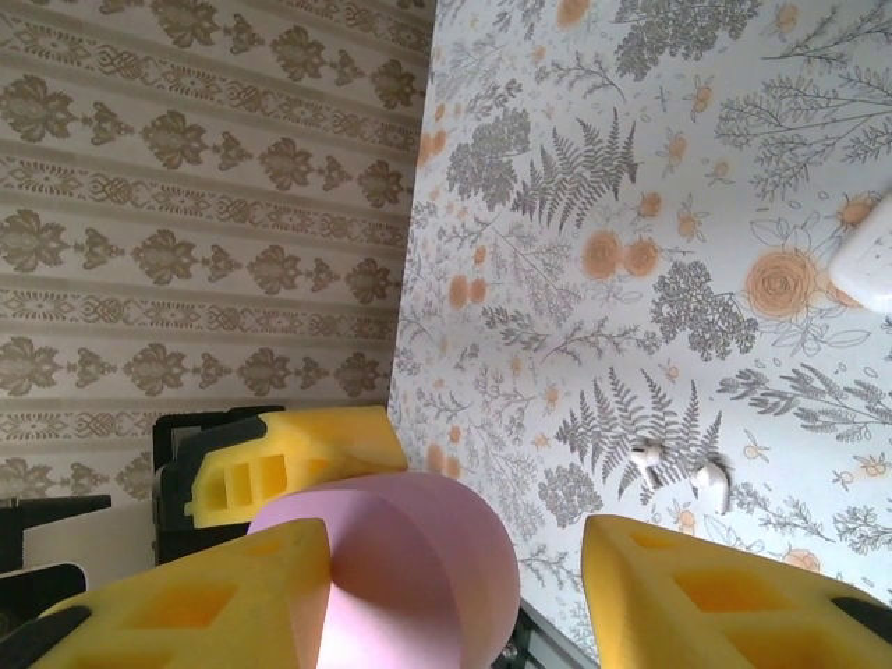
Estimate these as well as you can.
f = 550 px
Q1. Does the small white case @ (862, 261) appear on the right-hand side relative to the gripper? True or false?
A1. true

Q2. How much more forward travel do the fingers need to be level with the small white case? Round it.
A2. 7 inches

